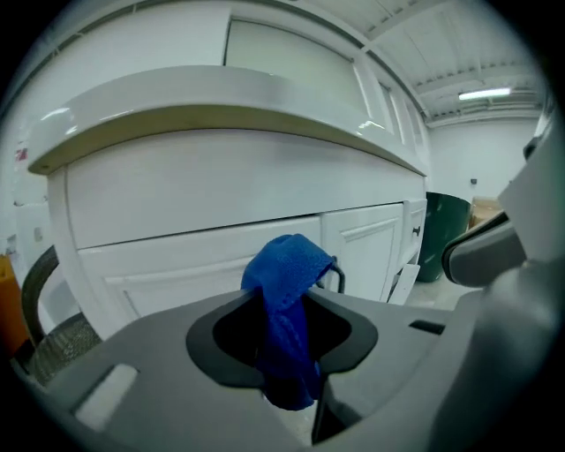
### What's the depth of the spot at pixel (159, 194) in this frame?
~9.1 centimetres.

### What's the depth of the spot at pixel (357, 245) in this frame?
~21.2 centimetres.

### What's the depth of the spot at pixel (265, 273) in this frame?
~9.2 centimetres.

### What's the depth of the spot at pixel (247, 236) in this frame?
~13.1 centimetres.

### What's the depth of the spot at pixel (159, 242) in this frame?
~9.5 centimetres.

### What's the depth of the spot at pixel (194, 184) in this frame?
~10.3 centimetres.

